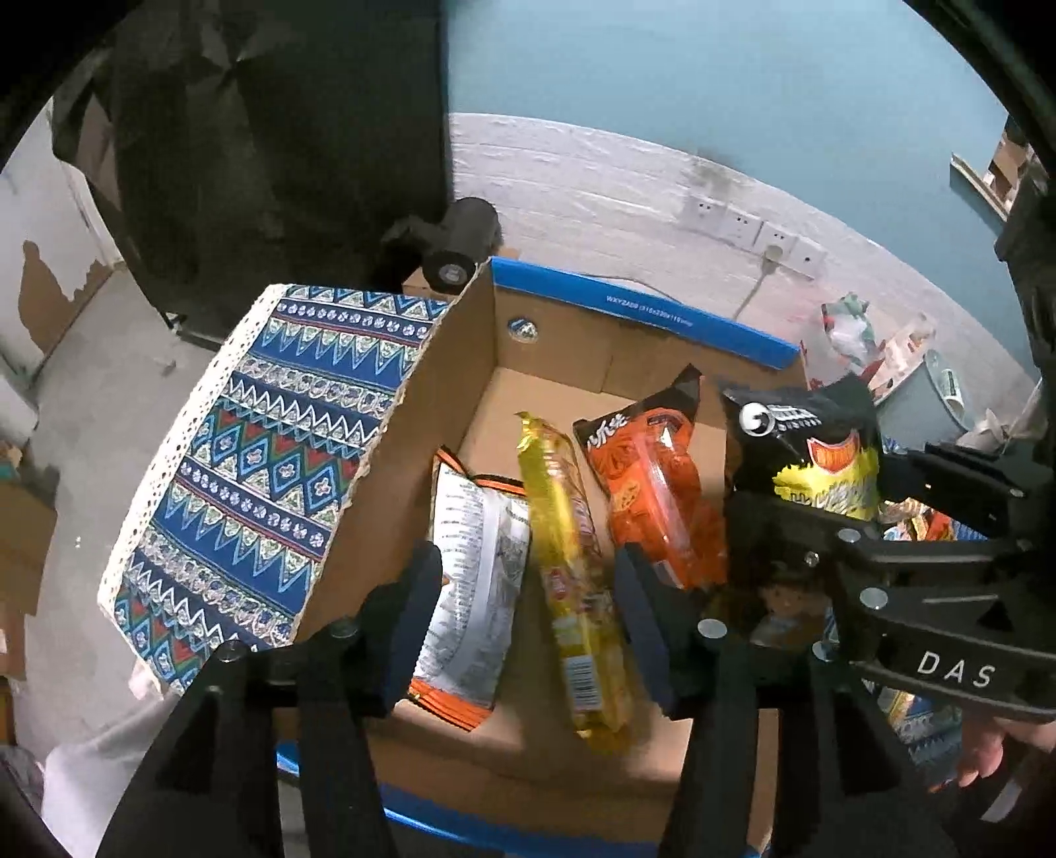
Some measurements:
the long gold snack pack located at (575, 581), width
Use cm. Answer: 3.9 centimetres.
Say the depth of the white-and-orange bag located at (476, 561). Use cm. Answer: 21.3 centimetres.
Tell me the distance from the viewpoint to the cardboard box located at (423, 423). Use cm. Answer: 22.4 centimetres.
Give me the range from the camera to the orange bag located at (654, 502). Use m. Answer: 0.222 metres.
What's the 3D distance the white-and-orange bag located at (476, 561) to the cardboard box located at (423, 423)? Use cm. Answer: 8.3 centimetres.
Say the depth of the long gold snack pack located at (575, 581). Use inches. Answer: 8.9 inches.
